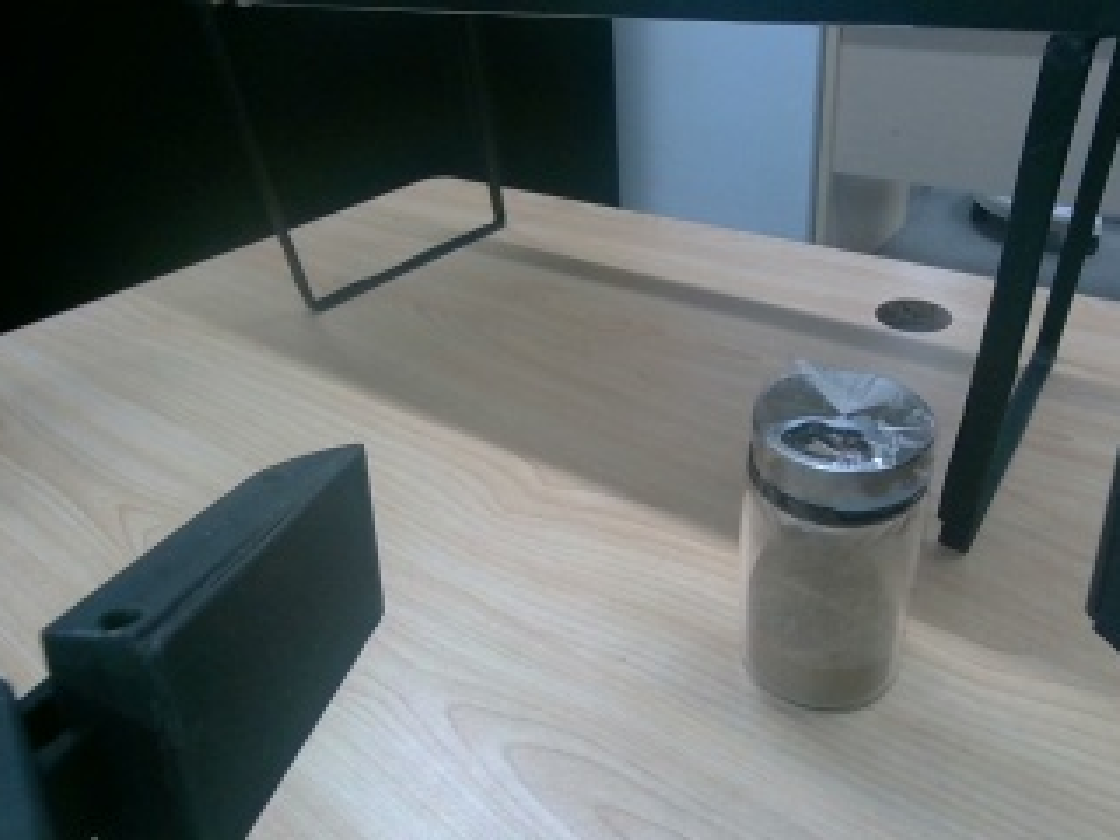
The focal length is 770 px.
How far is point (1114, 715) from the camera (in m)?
0.283
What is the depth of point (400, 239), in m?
0.748
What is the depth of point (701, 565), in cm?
35.9
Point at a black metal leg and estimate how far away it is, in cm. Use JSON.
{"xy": [320, 306], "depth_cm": 61.6}
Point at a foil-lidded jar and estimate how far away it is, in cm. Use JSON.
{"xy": [841, 456], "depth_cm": 23.3}
